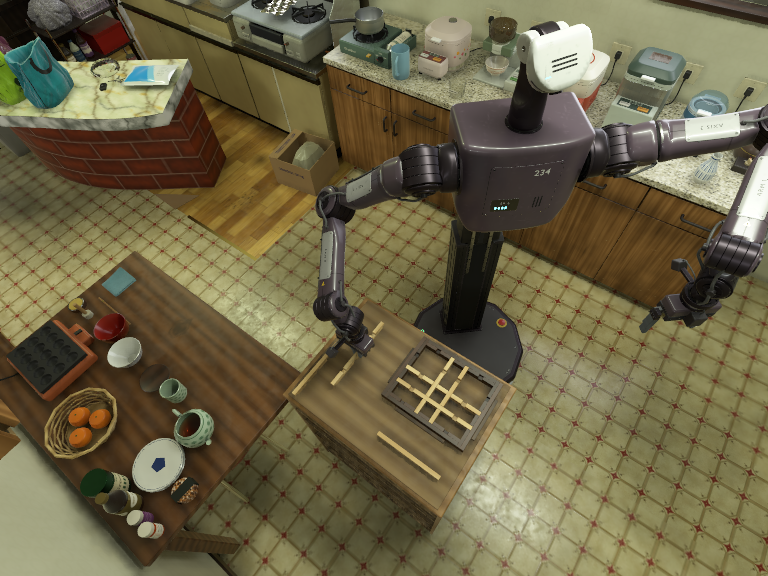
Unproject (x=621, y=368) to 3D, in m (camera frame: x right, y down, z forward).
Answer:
(1.176, 0.399, 2.147)

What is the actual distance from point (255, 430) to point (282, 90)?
228.8cm

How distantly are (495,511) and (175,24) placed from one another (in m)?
3.607

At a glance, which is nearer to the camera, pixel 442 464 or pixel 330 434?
pixel 442 464

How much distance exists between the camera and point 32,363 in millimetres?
1515

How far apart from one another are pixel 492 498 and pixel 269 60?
2.739m

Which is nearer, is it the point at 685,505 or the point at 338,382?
the point at 338,382

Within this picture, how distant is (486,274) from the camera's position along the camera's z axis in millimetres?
1637

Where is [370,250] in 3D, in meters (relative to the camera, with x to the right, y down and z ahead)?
(-0.082, -0.228, 2.637)

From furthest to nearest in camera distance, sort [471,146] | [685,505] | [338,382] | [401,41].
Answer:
[401,41] > [685,505] > [338,382] > [471,146]

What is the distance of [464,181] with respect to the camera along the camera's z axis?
0.985 meters

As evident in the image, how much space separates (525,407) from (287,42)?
2.377 meters

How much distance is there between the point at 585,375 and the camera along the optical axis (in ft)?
7.018

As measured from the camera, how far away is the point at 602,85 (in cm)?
207.4

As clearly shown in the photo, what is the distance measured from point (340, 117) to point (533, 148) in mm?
2005

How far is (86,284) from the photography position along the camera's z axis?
103.47 inches

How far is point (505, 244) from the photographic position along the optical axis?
8.531 ft

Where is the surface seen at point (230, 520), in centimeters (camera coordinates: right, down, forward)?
(-66.8, 101.2, 188.7)

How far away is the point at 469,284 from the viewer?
1.686 m

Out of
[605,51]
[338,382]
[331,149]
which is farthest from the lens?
[331,149]

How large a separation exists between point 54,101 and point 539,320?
293.2cm

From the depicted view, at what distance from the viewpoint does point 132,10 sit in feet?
10.672

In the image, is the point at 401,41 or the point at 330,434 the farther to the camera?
the point at 401,41
